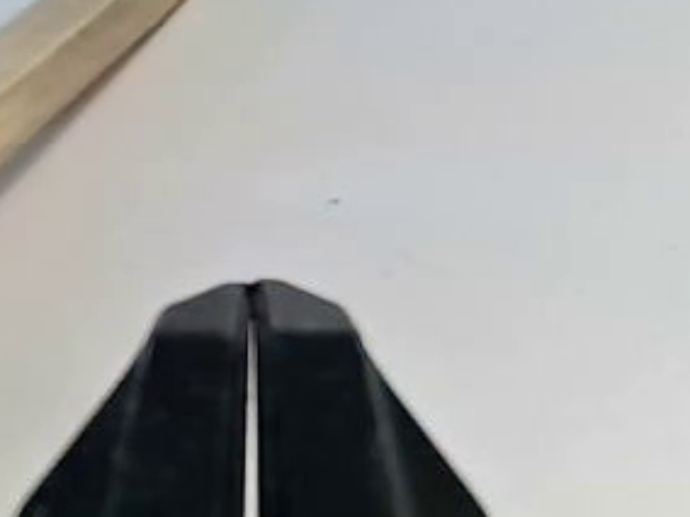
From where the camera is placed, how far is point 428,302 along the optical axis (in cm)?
16.6

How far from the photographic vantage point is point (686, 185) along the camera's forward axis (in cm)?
17.7

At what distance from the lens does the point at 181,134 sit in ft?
0.718

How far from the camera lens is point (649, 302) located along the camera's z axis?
158 millimetres

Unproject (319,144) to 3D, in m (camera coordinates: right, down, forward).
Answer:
(-0.007, -0.032, 0.206)

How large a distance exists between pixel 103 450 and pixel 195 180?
14.8 centimetres

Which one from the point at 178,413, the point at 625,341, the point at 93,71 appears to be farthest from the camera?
the point at 93,71

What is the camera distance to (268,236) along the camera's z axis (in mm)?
186

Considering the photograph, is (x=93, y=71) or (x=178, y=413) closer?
(x=178, y=413)

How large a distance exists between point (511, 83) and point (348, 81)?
4.5 centimetres

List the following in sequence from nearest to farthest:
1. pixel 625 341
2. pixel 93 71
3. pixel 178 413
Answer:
pixel 178 413 < pixel 625 341 < pixel 93 71

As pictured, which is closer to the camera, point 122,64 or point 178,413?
point 178,413

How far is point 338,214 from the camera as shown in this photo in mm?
187

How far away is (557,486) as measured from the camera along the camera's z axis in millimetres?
136

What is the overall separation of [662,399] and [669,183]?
0.056 meters

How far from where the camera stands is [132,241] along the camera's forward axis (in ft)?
0.633

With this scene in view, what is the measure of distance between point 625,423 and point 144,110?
0.164 meters

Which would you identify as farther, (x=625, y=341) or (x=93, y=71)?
(x=93, y=71)

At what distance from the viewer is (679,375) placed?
147 mm

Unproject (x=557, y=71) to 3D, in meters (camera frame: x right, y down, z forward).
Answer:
(0.055, -0.049, 0.208)

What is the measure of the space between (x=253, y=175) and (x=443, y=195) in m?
0.052

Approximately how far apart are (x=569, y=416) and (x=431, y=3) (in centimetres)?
14.8

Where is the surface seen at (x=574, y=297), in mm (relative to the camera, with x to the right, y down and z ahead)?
(46, 8, 161)
